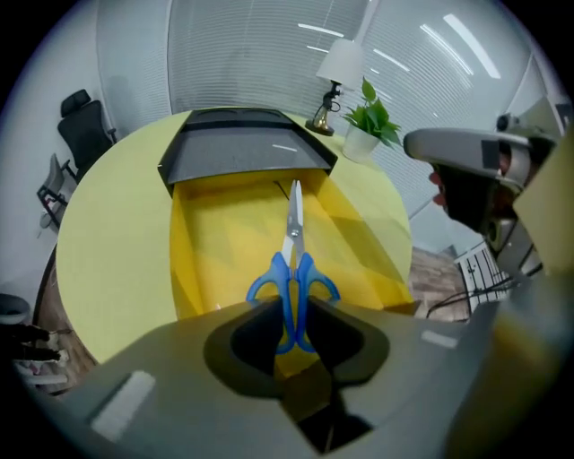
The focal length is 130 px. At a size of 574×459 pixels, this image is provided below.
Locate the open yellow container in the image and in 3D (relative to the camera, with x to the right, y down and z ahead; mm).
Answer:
(211,246), at (-85, 20, 136)

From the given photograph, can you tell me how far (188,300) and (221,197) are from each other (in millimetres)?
135

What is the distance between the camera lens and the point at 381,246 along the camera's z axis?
14.0 cm

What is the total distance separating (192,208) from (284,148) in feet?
0.507

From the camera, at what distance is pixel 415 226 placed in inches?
44.52

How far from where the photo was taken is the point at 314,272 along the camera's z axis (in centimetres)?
10.6

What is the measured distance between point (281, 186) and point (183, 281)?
0.180 metres

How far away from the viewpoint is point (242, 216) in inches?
6.55

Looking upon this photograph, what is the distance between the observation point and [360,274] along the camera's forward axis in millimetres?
158

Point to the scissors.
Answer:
(293, 261)

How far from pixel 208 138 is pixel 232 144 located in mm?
45

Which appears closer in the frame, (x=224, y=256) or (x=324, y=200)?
(x=224, y=256)

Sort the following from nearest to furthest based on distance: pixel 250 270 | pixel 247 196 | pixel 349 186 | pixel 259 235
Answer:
pixel 250 270 < pixel 259 235 < pixel 247 196 < pixel 349 186

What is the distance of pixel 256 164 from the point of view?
148 mm

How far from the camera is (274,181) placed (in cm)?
21.2

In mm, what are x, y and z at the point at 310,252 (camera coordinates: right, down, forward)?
(26, 28, 161)

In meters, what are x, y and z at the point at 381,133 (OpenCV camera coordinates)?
(0.254, -0.264, 0.282)

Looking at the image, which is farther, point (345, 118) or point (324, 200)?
point (345, 118)

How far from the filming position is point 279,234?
165 mm
